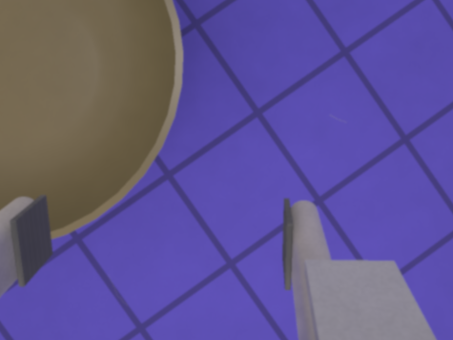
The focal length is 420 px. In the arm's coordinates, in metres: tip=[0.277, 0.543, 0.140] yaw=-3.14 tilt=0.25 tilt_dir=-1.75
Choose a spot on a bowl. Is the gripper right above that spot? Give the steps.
Bowl: pixel (7, 58)
Spot straight below the gripper: (197, 183)
Gap right in the image ≈ -0.087 m
Gap up in the image ≈ 0.057 m
Image right, in the arm's axes = (cos(yaw), sin(yaw)) = (cos(-3.14), sin(-3.14)) = (-1.000, -0.002)
Image up, in the arm's axes = (-sin(yaw), cos(yaw)) = (0.002, -1.000)
Move = gap right · image right + gap up · image up = -0.087 · (-1.000, -0.002) + 0.057 · (0.002, -1.000) = (0.087, -0.057) m
New position = tip + move = (0.277, 0.543) + (0.087, -0.057) = (0.364, 0.486) m
Length of the move = √(0.087² + (-0.057)²) = 0.104 m
Lined up (within 0.02 m)? 0.104 ≥ 0.02, so no
